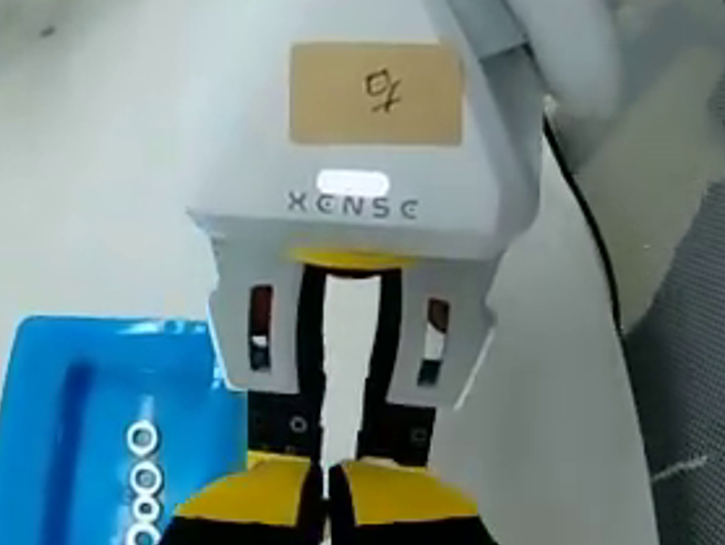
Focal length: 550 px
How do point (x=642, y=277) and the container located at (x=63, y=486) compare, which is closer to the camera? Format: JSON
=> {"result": "container located at (x=63, y=486)"}
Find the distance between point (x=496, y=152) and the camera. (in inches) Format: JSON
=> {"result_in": 3.2}
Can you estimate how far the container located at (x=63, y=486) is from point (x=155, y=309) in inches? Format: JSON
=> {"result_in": 4.9}
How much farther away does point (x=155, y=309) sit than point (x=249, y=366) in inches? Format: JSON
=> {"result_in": 6.3}
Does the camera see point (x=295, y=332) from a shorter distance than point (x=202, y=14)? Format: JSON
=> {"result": true}
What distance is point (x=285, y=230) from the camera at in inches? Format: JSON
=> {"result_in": 3.3}
